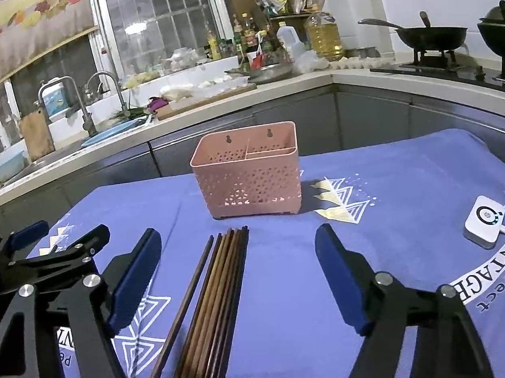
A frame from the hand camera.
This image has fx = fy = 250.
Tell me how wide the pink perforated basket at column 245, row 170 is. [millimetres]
~156 millimetres.
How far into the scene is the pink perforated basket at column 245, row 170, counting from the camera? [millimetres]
~358 millimetres.
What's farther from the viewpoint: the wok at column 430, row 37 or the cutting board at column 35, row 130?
The cutting board.
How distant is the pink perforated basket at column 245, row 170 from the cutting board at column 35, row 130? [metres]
~1.37 metres.
